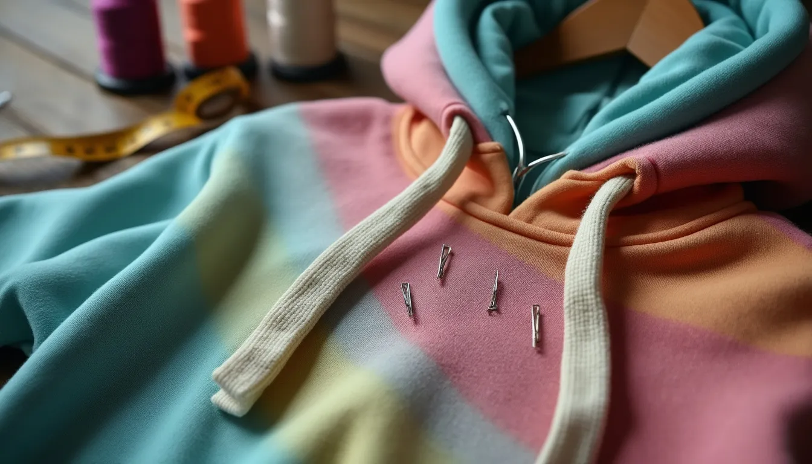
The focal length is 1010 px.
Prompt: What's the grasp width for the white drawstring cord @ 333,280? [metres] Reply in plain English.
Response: Width-wise, the white drawstring cord @ 333,280 comes in at 0.021 metres.

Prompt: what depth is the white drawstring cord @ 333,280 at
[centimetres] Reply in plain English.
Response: The white drawstring cord @ 333,280 is at a depth of 52.3 centimetres.

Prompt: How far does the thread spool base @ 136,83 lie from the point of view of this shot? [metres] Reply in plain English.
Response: The range from the camera to the thread spool base @ 136,83 is 0.801 metres.

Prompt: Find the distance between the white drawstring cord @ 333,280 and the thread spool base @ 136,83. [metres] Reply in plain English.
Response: The real-world distance between the white drawstring cord @ 333,280 and the thread spool base @ 136,83 is approximately 0.359 metres.

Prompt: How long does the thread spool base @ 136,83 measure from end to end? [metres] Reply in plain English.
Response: End to end, the thread spool base @ 136,83 spans about 0.062 metres.

